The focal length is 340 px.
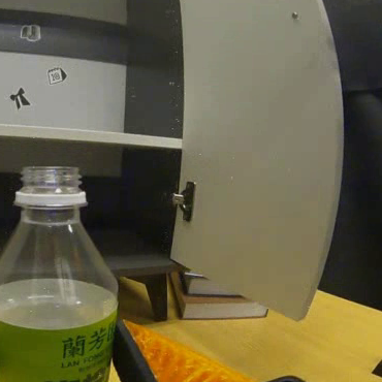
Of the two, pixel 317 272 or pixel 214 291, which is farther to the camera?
pixel 214 291

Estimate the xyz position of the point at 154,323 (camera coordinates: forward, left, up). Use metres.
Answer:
(0.495, 0.042, -0.240)

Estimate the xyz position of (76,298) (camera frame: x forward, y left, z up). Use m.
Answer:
(0.107, 0.038, -0.044)

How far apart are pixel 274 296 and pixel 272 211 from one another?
98 mm

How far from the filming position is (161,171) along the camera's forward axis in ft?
1.73

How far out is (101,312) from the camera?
0.11m

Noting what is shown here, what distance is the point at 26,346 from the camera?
96mm

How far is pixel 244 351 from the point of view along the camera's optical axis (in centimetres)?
44.6

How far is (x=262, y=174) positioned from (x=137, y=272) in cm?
21.5

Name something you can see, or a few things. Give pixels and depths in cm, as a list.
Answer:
- green-labelled drink bottle [49,342]: 9.8 cm

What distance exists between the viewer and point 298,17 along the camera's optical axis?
292 mm

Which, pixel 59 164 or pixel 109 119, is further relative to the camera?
pixel 109 119

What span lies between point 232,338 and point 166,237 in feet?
0.72

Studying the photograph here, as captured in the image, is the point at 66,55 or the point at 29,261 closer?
the point at 29,261

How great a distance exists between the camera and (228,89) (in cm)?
39.9

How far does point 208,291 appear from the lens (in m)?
0.55

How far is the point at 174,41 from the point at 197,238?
35.2 cm

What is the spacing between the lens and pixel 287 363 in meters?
0.42
